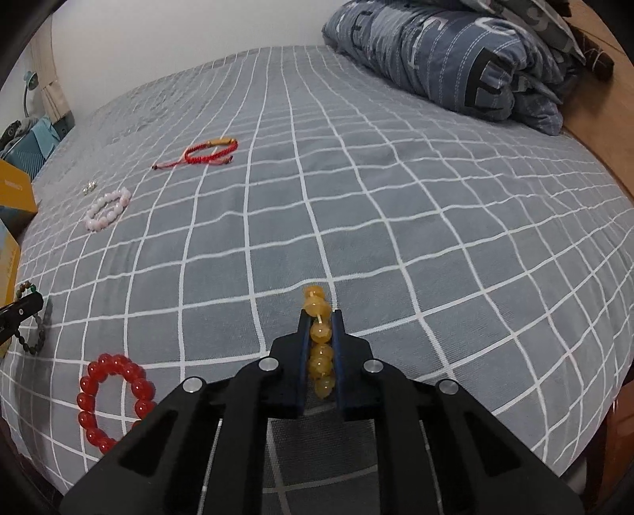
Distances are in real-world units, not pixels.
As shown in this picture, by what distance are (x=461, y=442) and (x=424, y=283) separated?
0.11 m

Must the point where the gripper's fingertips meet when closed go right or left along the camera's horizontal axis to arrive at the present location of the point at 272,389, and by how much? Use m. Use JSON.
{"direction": "left", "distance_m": 0.017}

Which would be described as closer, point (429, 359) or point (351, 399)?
point (351, 399)

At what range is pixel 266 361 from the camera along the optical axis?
73 mm

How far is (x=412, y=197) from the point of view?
0.18 m

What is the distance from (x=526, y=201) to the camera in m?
0.18

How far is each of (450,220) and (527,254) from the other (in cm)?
7.3

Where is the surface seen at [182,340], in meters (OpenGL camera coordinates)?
(-0.083, -0.048, -0.120)

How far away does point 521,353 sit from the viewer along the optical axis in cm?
10.1

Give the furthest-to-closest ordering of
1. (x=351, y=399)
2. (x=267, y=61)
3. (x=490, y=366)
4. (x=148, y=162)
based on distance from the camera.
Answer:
(x=267, y=61)
(x=148, y=162)
(x=490, y=366)
(x=351, y=399)

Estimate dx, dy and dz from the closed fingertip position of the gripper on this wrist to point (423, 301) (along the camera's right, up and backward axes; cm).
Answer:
(5.7, 1.1, -0.4)

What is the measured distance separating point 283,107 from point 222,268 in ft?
1.12

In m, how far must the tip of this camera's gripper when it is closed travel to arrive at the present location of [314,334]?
0.03

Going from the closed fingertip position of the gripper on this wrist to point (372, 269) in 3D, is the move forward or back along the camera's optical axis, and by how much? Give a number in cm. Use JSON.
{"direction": "forward", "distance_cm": 2.0}

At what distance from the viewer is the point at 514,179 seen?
20.0 centimetres

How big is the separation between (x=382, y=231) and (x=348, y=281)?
0.05 m

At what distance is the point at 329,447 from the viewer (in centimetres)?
8.5

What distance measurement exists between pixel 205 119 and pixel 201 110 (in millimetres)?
107

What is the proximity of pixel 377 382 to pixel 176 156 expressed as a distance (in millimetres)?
336

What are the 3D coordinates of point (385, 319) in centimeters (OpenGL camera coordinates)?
(3.4, -3.4, -12.9)

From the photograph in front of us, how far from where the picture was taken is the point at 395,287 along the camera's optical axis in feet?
0.46

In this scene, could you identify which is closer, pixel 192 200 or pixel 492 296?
pixel 492 296

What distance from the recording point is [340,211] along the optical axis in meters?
0.18

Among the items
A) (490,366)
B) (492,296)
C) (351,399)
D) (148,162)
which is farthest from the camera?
(148,162)

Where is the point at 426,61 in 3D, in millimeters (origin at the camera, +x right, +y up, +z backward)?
(202, 385, -328)

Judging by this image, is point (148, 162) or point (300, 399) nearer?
point (300, 399)

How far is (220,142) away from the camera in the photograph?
0.865 feet
